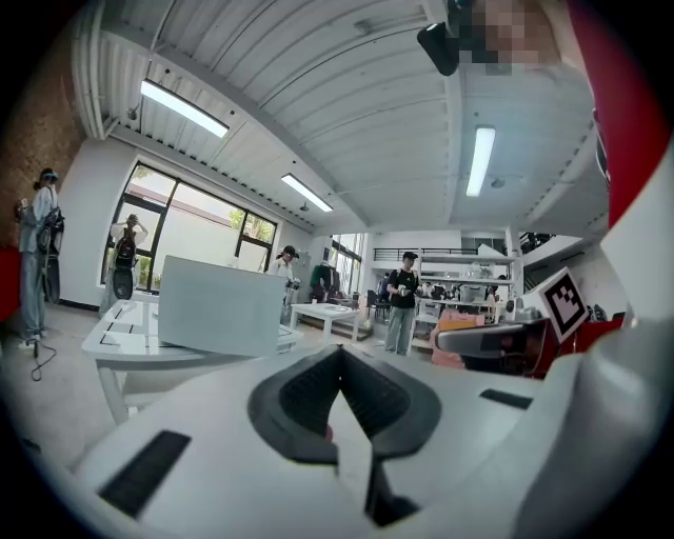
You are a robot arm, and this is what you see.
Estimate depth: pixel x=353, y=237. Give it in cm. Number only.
549.0

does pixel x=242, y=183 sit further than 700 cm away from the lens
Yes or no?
no

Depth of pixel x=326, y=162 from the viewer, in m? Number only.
2.190

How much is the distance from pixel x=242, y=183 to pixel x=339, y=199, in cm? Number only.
210.4

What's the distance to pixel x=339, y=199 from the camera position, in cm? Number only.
286.7

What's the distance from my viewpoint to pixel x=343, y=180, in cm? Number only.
259.4

